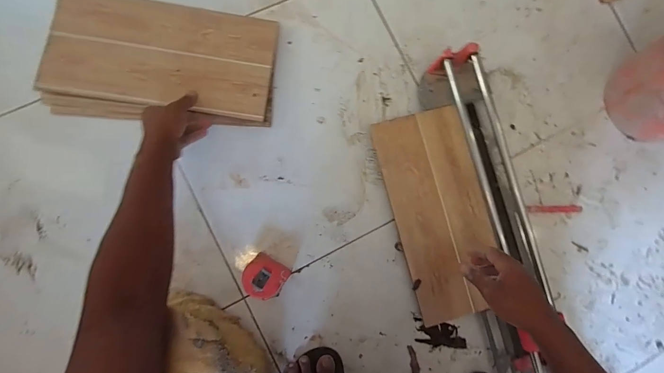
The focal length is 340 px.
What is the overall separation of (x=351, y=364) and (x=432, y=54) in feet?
2.060

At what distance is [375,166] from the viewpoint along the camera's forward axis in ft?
2.218

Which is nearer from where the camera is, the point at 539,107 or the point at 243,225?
the point at 243,225

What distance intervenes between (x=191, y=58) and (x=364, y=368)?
2.158 feet

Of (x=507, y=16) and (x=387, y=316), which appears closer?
(x=387, y=316)

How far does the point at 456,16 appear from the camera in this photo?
0.720 meters

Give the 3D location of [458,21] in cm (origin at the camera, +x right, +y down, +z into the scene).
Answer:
(26.8, -34.9, 71.8)

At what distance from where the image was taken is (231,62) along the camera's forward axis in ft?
2.058

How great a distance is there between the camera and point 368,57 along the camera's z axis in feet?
2.284

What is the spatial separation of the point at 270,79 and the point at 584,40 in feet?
2.230

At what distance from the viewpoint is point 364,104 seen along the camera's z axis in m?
0.689

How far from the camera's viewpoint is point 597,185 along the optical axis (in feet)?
2.351

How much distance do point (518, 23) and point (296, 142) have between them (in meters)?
0.543

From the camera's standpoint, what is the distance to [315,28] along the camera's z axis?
0.692 m

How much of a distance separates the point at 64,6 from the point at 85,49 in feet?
0.248

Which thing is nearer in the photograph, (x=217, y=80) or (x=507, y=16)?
(x=217, y=80)

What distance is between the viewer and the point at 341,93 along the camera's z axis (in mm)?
686

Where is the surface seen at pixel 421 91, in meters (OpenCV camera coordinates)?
(0.182, -0.194, 0.691)

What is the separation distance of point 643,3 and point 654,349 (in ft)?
2.509

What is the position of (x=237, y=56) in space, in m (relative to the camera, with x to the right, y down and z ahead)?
(-0.175, -0.241, 0.634)

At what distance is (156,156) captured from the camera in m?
0.491
